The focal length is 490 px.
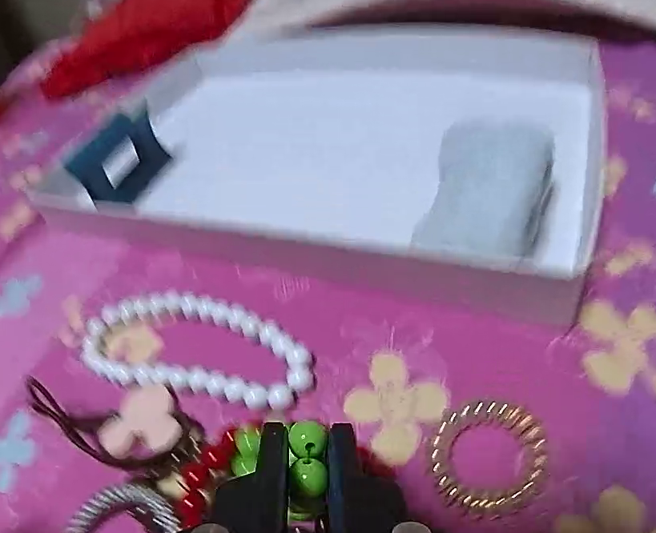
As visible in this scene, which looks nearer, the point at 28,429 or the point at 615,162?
the point at 28,429

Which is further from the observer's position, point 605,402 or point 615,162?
point 615,162

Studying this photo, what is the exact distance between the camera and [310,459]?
0.111 m

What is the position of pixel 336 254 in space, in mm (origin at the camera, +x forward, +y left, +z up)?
(195, -3, 5)

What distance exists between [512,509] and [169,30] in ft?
1.856

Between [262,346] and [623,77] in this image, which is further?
[623,77]

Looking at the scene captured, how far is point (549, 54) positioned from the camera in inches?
11.12

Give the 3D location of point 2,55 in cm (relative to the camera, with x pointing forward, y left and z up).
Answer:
(120.9, 100.0, 69.9)

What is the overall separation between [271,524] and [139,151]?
290mm

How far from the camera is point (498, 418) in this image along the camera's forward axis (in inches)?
6.05

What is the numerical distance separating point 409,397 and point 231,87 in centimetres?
32.7

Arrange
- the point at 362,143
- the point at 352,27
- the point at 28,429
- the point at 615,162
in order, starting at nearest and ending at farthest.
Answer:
1. the point at 28,429
2. the point at 615,162
3. the point at 362,143
4. the point at 352,27

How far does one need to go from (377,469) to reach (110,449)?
4.15 inches

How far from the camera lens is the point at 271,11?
16.85 inches

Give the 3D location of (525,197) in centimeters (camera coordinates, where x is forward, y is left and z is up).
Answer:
(17.0, -7.2, 2.6)

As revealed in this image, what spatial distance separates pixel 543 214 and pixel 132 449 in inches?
8.12

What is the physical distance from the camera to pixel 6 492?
0.174 meters

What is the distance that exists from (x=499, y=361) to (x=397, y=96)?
8.37 inches

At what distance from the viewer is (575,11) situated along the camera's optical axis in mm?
341

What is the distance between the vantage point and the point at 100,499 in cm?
15.4

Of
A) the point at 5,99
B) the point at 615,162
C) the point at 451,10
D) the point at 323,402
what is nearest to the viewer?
the point at 323,402

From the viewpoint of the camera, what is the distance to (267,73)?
399mm

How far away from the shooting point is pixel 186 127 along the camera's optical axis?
369mm
